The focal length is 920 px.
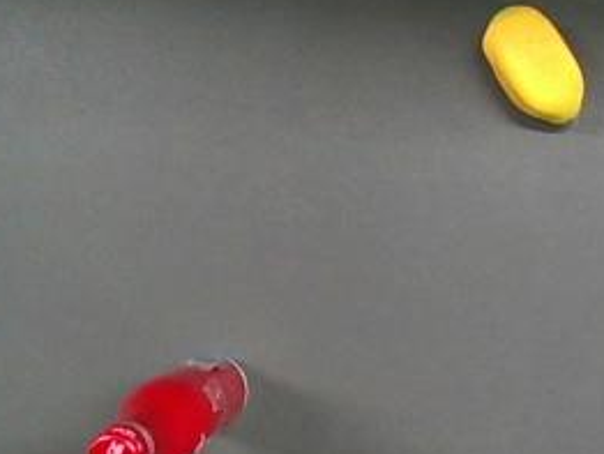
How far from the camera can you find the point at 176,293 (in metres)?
0.656

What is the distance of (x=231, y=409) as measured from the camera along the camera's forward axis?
0.618 m

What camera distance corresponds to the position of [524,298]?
619mm

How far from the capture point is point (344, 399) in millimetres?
642

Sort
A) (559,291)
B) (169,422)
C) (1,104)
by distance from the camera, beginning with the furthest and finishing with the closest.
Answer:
1. (1,104)
2. (559,291)
3. (169,422)

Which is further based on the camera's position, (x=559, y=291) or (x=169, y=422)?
(x=559, y=291)

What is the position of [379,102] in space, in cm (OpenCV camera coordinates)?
(5.3, -8.6, 63.1)

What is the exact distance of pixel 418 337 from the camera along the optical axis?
2.071 ft

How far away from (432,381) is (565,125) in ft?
0.656

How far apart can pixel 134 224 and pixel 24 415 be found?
0.156m

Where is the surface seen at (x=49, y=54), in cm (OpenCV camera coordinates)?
(-17.3, -12.0, 66.7)

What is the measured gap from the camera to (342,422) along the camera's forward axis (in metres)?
0.643

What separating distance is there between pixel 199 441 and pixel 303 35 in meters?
0.279

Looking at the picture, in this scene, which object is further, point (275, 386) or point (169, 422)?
point (275, 386)

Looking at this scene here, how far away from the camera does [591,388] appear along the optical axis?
2.018 feet

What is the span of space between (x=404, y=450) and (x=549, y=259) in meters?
0.168

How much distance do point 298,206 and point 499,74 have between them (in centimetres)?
16.4

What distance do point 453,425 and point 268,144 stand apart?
0.768 ft

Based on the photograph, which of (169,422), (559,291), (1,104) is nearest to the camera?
(169,422)

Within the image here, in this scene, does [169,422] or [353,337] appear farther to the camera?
[353,337]

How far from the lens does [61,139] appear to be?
2.187 ft

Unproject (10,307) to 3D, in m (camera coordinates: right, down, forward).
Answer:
(-0.201, 0.056, 0.676)

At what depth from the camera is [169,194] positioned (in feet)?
2.149
